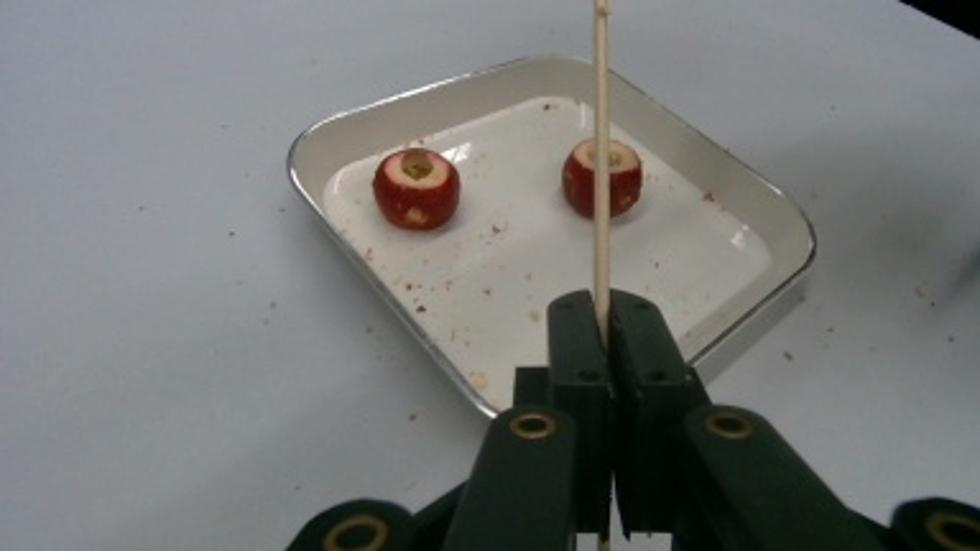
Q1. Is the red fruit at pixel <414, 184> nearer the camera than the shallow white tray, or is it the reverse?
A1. The red fruit

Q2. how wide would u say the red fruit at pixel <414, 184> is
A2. 2.8 cm

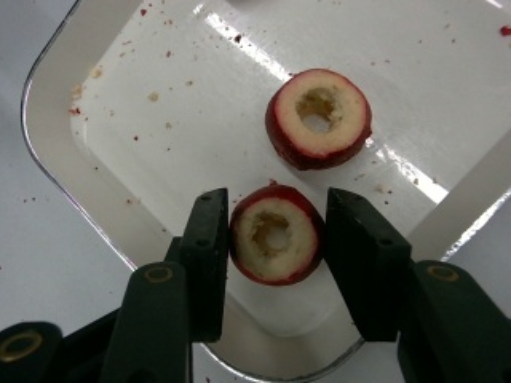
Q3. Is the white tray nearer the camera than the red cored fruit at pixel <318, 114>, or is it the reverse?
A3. The red cored fruit

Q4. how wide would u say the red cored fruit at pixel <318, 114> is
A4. 2.9 cm

